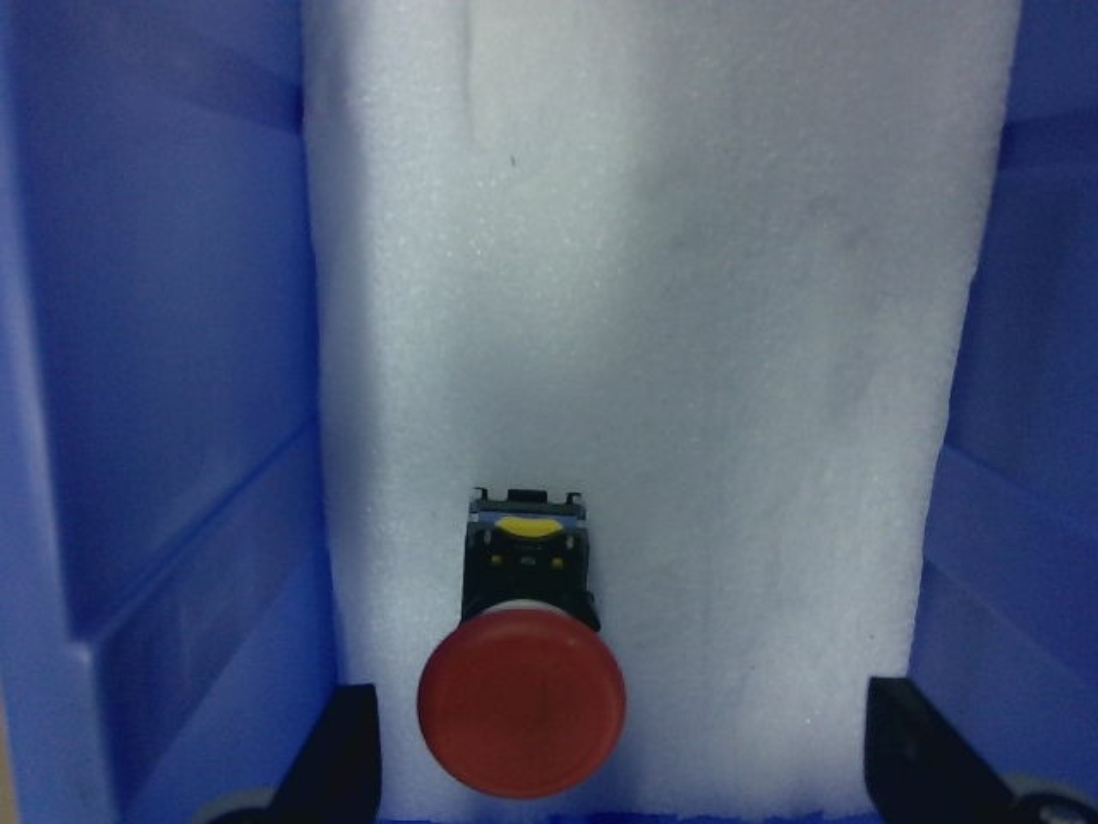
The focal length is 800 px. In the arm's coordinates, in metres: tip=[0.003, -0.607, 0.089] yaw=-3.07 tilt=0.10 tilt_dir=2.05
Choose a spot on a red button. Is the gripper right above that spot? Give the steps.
Red button: at (520, 704)
Going straight down, the gripper lands at: (615, 700)
Offset right in the image: about -0.019 m
Offset up in the image: about 0.009 m
Image right, in the arm's axes = (cos(yaw), sin(yaw)) = (cos(-3.07), sin(-3.07)) = (-0.997, -0.072)
Image up, in the arm's axes = (-sin(yaw), cos(yaw)) = (0.072, -0.997)
Move = offset right * image right + offset up * image up = -0.019 * (-0.997, -0.072) + 0.009 * (0.072, -0.997) = (0.020, -0.008) m
Goal = tip + move = (0.003, -0.607) + (0.020, -0.008) = (0.023, -0.615) m
Length of the move = sqrt(0.020^2 + (-0.008)^2) = 0.022 m
Lined up (within 0.02 m)? 0.022 >= 0.02, so no
